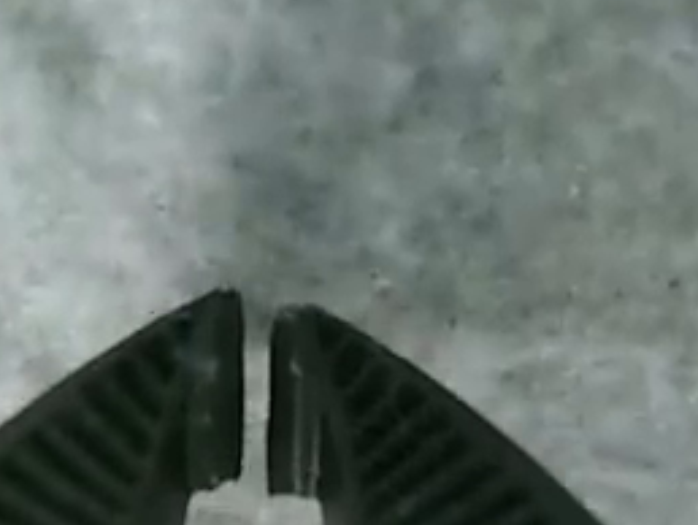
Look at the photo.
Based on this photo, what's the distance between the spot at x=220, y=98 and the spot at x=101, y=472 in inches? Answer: 1.4 inches
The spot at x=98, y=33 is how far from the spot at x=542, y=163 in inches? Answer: 1.7 inches
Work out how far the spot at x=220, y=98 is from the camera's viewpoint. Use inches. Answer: 4.6 inches
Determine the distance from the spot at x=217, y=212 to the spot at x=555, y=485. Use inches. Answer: 1.7 inches
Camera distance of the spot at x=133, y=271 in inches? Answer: 4.9 inches
